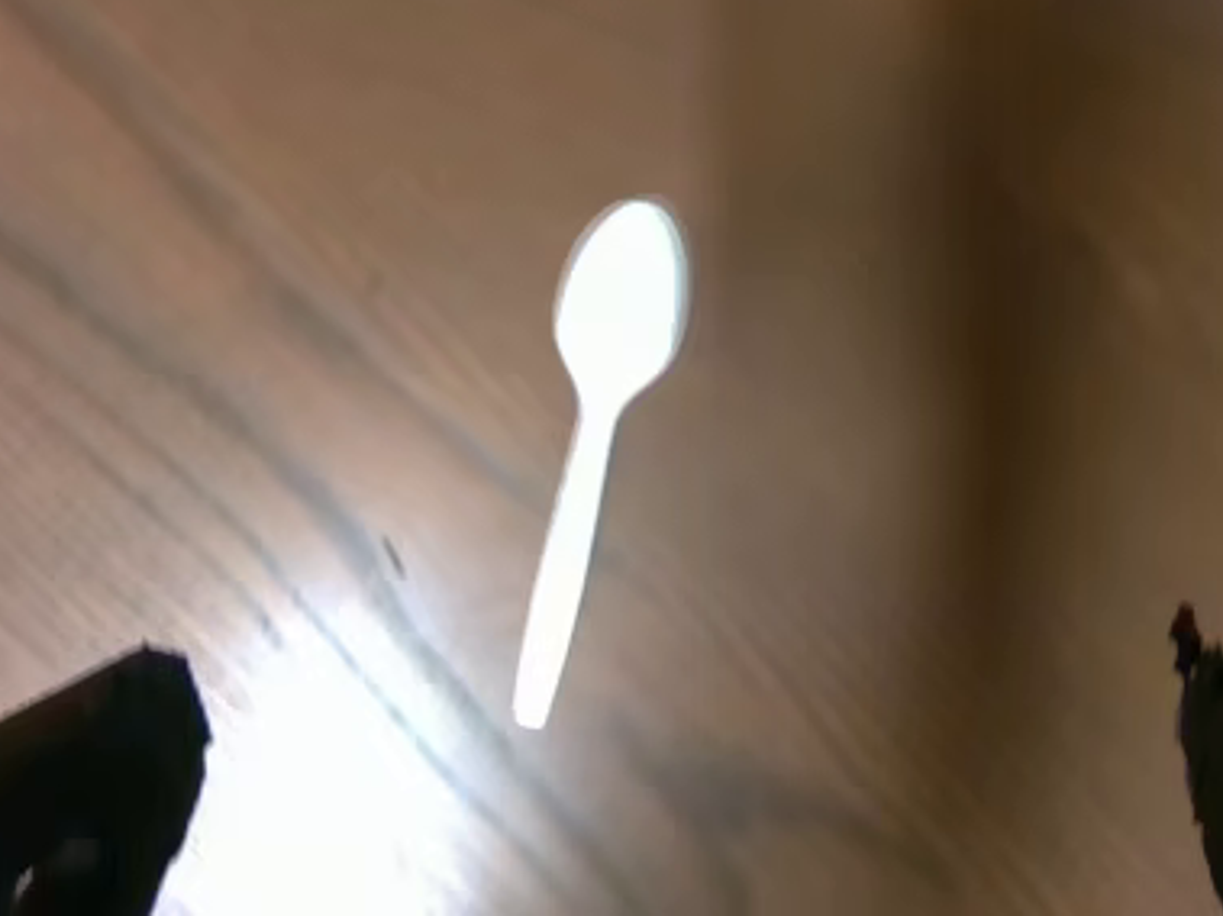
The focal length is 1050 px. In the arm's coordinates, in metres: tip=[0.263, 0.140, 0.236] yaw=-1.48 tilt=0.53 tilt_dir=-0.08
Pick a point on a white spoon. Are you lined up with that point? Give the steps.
White spoon: at (621, 308)
Spot straight below the gripper: (605, 492)
Gap right in the picture ≈ 0.004 m
Gap up in the picture ≈ 0.060 m
Picture right, in the arm's axes = (cos(yaw), sin(yaw)) = (cos(-1.48), sin(-1.48)) = (0.091, -0.996)
Picture up, in the arm's axes = (-sin(yaw), cos(yaw)) = (0.996, 0.091)
Move = gap right × picture right + gap up × picture up = 0.004 × (0.091, -0.996) + 0.060 × (0.996, 0.091) = (0.060, 0.001) m
New position = tip + move = (0.263, 0.140) + (0.060, 0.001) = (0.323, 0.141) m
Distance to move = √(0.060² + 0.001²) = 0.060 m
Lined up (within 0.02 m)? 0.060 ≥ 0.02, so no
